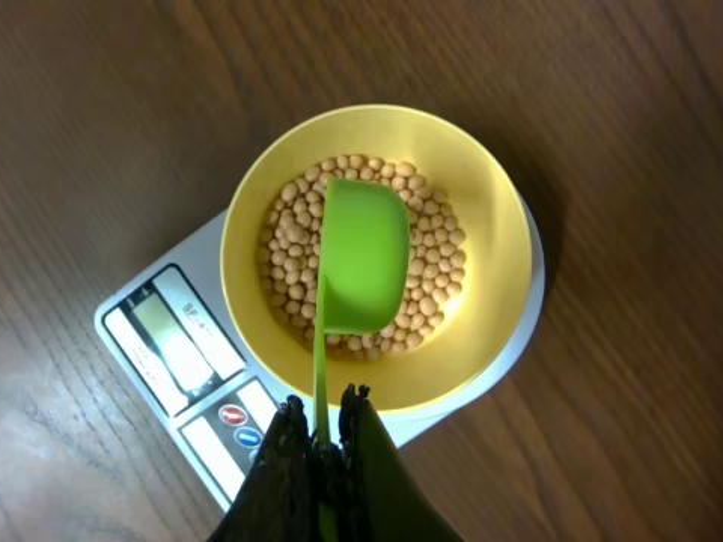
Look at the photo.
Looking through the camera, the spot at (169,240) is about 26.3 centimetres away.
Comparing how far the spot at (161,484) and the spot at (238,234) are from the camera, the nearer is the spot at (238,234).
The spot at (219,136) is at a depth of 26.2 centimetres.
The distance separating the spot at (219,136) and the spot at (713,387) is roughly 30.4 centimetres.
